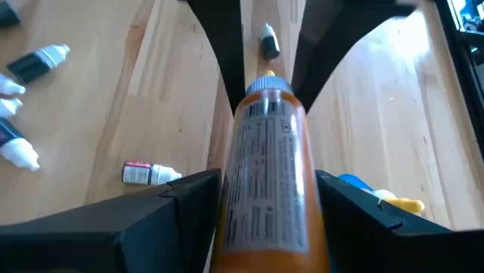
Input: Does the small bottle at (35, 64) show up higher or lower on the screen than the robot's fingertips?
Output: Higher
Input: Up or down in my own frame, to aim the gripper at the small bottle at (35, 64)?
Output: Up
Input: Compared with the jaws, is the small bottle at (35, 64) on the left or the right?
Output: left
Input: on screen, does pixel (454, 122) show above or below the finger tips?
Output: Above
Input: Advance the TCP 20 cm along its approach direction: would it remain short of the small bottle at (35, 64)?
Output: No
